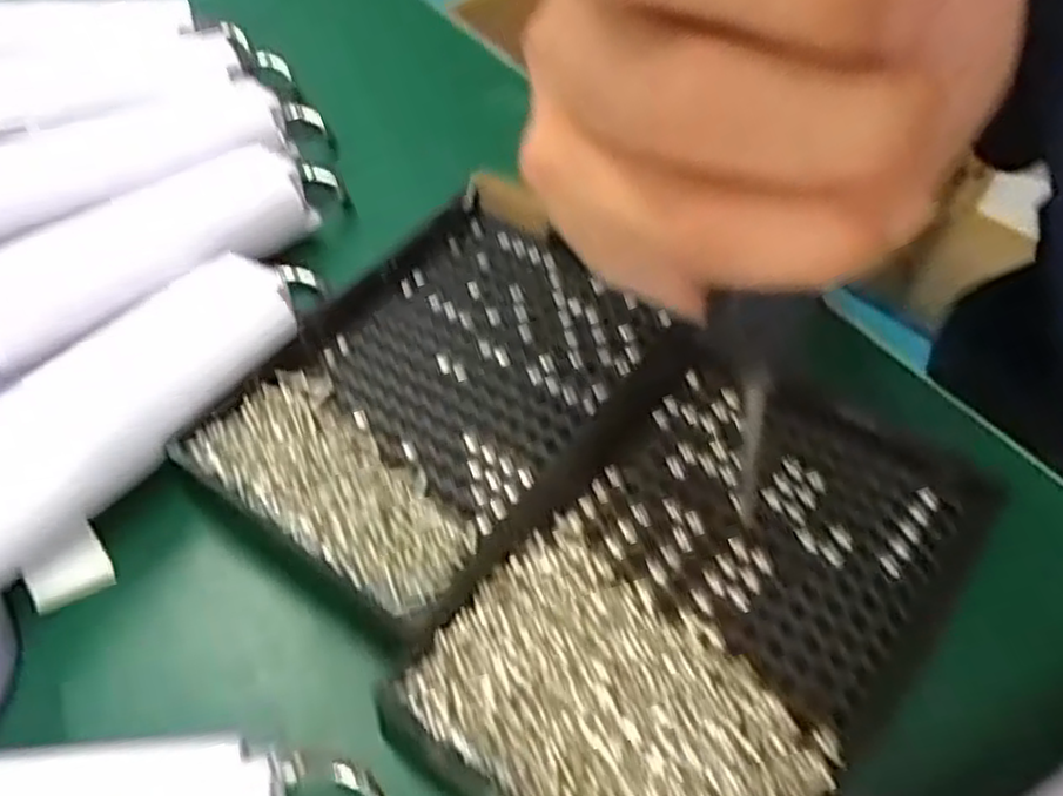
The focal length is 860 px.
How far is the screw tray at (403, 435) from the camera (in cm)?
24.7
